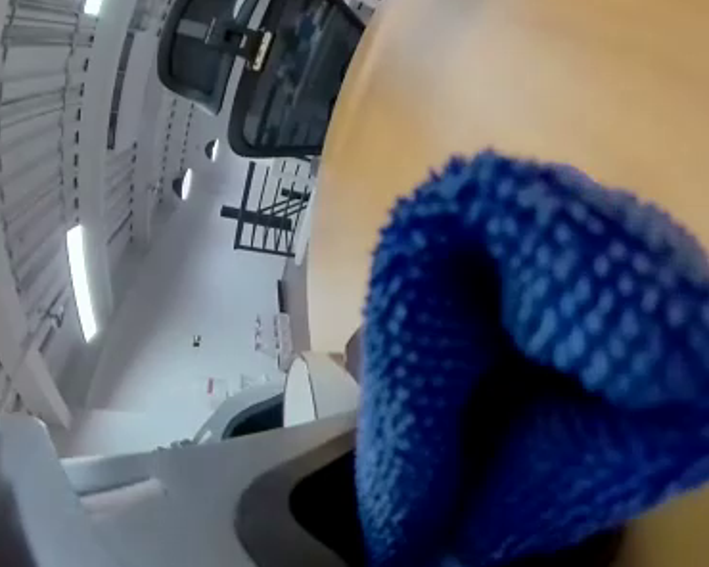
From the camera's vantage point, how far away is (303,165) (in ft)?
10.782

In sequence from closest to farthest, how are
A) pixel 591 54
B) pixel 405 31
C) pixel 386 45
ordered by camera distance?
pixel 591 54 → pixel 405 31 → pixel 386 45

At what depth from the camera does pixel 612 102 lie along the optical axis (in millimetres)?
82

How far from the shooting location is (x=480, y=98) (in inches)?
6.67

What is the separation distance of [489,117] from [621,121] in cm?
9.3

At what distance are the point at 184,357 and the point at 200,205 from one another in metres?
2.129

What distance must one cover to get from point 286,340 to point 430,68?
4.070 metres

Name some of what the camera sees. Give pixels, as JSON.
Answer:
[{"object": "cloth", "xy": [558, 359]}]

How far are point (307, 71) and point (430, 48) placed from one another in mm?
586

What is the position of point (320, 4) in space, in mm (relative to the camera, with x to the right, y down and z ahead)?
(-134, -705, 580)

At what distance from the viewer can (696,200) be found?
0.054m

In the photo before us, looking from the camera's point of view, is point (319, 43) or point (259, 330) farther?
point (259, 330)

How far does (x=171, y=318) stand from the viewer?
3.967 m

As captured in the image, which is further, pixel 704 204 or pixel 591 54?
pixel 591 54

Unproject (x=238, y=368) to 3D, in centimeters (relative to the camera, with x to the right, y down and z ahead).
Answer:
(-149.7, 107.3, 370.7)

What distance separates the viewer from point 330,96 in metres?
0.786

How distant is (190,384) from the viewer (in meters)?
3.439

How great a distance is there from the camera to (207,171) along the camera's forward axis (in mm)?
4076
